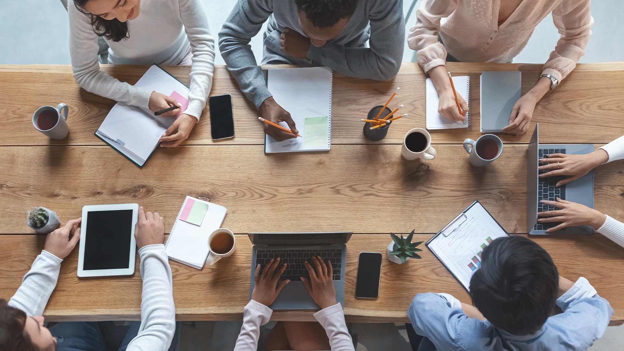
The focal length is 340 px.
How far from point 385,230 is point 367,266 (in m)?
0.13

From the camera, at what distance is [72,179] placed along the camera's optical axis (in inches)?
47.0

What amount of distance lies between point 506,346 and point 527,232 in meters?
0.39

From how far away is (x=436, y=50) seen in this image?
1.25 metres

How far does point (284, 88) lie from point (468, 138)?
0.69 m

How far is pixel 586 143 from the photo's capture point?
1.19 metres

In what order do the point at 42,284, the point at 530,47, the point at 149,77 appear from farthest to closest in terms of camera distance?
the point at 530,47, the point at 149,77, the point at 42,284

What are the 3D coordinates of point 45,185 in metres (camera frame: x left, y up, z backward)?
(0.94, -0.03, -1.19)

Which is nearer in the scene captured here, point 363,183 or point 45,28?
point 363,183

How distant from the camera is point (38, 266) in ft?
3.51

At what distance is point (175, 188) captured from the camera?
120cm

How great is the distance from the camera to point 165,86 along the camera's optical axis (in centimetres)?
129

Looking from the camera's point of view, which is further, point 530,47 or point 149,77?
point 530,47

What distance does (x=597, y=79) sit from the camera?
124 cm

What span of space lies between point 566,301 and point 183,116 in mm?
1414

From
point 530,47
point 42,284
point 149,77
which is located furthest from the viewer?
point 530,47

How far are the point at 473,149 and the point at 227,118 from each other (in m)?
0.87

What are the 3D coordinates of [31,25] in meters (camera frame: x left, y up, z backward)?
(1.93, 1.03, -2.32)

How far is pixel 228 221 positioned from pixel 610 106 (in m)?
1.42

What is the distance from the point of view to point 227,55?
129 centimetres

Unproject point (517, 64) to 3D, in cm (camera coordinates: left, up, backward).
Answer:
(-76, 41, -126)

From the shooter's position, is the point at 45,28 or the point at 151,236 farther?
the point at 45,28

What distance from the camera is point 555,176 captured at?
1.17 metres
